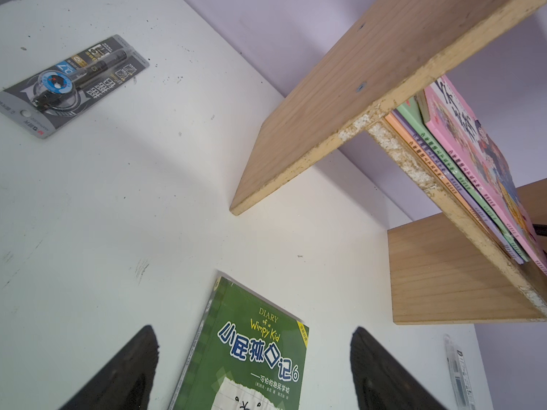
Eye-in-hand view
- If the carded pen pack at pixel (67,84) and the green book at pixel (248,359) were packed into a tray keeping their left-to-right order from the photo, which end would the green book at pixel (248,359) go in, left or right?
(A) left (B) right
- (B) right
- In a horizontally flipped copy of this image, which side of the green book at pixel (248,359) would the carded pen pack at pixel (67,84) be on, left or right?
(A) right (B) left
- (A) right
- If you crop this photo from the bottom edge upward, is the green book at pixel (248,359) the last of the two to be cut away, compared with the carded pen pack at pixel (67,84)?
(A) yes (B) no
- (B) no
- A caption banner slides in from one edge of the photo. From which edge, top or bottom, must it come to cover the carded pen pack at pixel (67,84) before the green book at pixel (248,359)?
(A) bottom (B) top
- (B) top
